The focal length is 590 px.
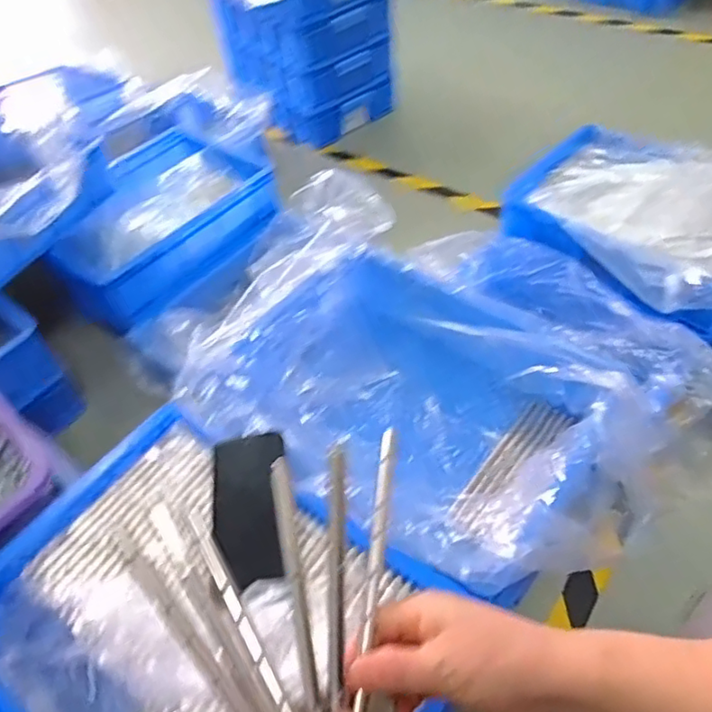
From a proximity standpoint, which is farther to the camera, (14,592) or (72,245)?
(72,245)

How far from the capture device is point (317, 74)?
146.2 centimetres

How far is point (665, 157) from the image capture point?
1048 millimetres

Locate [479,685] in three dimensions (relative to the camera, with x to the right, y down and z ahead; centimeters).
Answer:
(6.4, 17.0, 30.2)

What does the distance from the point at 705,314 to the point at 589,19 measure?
1.90 metres

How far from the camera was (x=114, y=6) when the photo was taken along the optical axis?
80.41 inches

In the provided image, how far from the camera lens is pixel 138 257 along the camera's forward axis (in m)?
1.05

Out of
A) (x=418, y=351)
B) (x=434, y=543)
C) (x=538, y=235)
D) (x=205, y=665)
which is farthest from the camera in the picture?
(x=538, y=235)

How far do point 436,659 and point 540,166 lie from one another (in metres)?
1.10

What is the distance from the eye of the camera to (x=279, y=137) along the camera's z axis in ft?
5.33

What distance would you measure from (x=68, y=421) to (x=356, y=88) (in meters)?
1.13

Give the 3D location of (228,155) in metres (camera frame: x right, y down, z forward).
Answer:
(-0.272, -0.428, 1.254)

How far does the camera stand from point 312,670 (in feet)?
1.02

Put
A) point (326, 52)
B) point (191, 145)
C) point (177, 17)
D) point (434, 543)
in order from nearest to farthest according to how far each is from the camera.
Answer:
point (434, 543)
point (191, 145)
point (326, 52)
point (177, 17)

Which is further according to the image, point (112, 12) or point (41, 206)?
point (112, 12)

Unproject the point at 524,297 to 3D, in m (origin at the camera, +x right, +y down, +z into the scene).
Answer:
(0.299, -0.103, 1.045)

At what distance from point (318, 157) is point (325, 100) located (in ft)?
0.47

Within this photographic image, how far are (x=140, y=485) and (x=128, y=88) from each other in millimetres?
1378

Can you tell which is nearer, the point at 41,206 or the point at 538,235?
the point at 41,206

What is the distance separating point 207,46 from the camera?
2.06 m

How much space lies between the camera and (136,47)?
209.6 cm

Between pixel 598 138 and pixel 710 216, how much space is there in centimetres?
29.3

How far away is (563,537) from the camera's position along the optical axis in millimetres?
546
